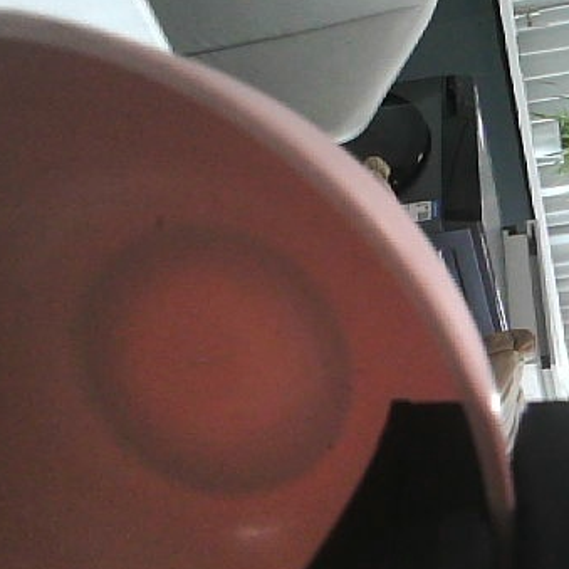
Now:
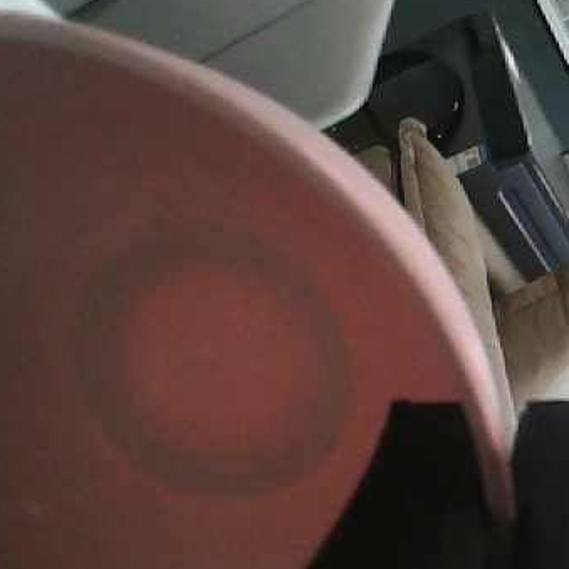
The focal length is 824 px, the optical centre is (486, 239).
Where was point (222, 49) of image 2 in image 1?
[235, 45]
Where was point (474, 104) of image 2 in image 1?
[437, 160]
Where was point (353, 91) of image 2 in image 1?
[356, 118]
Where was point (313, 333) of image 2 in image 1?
moved
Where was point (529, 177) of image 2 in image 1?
[472, 243]
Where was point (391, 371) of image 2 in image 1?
moved
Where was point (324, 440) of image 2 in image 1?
moved
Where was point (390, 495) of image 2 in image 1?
on the gripper
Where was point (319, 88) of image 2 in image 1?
[322, 109]
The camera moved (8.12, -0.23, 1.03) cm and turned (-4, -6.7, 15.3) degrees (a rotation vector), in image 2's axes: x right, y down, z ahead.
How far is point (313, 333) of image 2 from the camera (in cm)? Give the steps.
Same point in image 1: it moved, so can't triangulate
Depth ~ 16.6 cm
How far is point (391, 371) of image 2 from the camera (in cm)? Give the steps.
Same point in image 1: it moved, so can't triangulate
Depth ~ 15.8 cm
